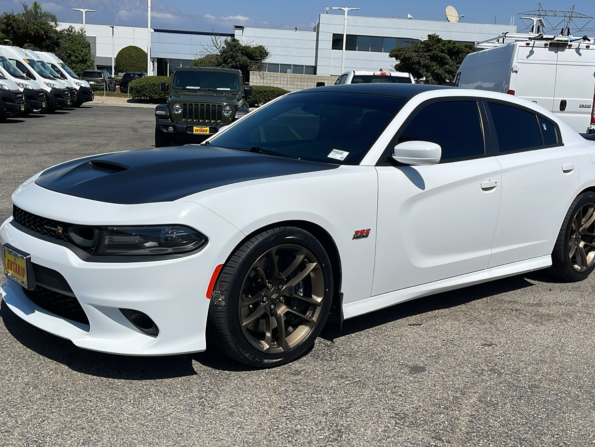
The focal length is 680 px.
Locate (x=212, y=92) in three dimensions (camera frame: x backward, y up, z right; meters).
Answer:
(-14.54, 2.79, -1.81)

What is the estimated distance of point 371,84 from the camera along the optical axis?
509 centimetres

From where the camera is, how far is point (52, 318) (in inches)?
139

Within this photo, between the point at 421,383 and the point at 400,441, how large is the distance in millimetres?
645

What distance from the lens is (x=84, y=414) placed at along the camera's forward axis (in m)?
3.11

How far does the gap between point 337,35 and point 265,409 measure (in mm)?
67482

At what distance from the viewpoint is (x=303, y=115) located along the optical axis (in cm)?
478

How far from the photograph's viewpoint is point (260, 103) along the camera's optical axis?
38.5 metres

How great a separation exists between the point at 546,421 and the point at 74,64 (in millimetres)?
66189

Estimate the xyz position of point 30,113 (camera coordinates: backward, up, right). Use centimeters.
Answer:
(-2522, 409, -993)

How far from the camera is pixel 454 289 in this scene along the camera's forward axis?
16.3ft

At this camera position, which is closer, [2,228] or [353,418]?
[353,418]

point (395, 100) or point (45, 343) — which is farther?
point (395, 100)

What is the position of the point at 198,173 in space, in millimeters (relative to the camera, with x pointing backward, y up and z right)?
(-3759, 275, -547)

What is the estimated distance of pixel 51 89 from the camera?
25.1 metres

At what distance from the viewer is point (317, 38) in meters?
68.7

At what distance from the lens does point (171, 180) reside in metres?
3.63

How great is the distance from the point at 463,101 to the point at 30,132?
15.1 meters

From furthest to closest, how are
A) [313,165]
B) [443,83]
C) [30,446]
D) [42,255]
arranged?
[443,83] > [313,165] > [42,255] > [30,446]

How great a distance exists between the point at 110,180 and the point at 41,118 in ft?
68.7

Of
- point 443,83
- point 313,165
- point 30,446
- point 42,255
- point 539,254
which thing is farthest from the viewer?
point 443,83

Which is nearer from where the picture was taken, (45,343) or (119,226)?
(119,226)

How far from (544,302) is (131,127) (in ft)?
57.1
